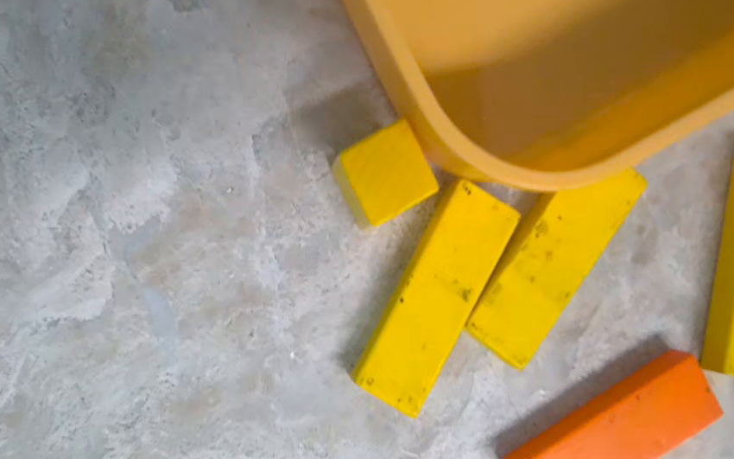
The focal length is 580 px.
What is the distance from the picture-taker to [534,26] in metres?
0.263

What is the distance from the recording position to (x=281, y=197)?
242 millimetres

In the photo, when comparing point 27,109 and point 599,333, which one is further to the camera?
point 599,333

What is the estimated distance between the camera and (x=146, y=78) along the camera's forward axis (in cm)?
23.5

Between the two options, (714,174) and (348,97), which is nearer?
(348,97)

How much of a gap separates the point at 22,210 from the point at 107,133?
0.148ft

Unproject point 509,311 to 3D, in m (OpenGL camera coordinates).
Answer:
(0.056, -0.032, -0.243)

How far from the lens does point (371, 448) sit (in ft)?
0.798

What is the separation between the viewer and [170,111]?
236 millimetres

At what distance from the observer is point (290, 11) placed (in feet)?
0.807

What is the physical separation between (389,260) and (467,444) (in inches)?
3.20

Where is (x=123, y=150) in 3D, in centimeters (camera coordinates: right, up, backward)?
(-10.1, 3.0, -23.2)

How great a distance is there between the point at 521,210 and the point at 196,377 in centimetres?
15.3

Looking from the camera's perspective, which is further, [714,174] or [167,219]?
[714,174]

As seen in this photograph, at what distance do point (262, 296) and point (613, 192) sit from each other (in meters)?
0.149

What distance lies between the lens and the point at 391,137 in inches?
8.76

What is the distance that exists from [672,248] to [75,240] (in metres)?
0.255

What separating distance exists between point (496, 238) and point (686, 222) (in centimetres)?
9.1

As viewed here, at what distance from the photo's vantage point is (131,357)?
228 millimetres

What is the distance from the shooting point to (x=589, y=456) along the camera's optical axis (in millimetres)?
245

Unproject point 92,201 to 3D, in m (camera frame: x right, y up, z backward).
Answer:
(-0.113, 0.010, -0.229)

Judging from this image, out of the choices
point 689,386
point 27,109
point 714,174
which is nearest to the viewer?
point 27,109

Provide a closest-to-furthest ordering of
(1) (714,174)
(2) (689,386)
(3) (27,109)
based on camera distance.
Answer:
(3) (27,109)
(2) (689,386)
(1) (714,174)
